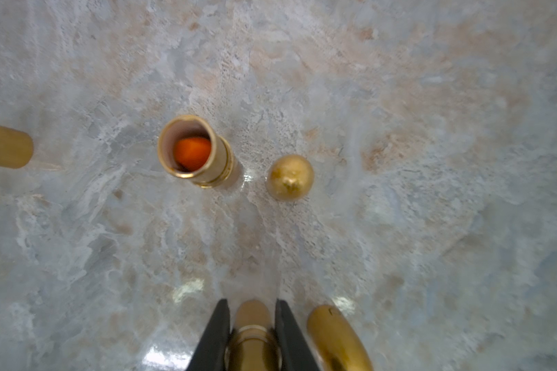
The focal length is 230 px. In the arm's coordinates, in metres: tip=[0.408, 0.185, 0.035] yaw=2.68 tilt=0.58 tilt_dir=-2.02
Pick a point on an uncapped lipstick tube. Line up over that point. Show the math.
Uncapped lipstick tube: pixel (252, 351)
Going straight down, the gripper lands at: (257, 311)
Error right in the image ≈ -0.001 m
Error up in the image ≈ -0.003 m
Image right, in the arm's axes = (cos(yaw), sin(yaw)) = (cos(2.68), sin(2.68)) = (-0.895, 0.445)
Image up, in the arm's axes = (-sin(yaw), cos(yaw)) = (-0.445, -0.895)
Move = error right × image right + error up × image up = -0.001 × (-0.895, 0.445) + (-0.003) × (-0.445, -0.895) = (0.002, 0.002) m
Target = tip + move = (0.408, 0.185) + (0.002, 0.002) = (0.410, 0.187) m
Distance to move = √(0.002² + 0.002²) = 0.003 m
Lined up already (within 0.02 m)? 0.003 < 0.02, so yes
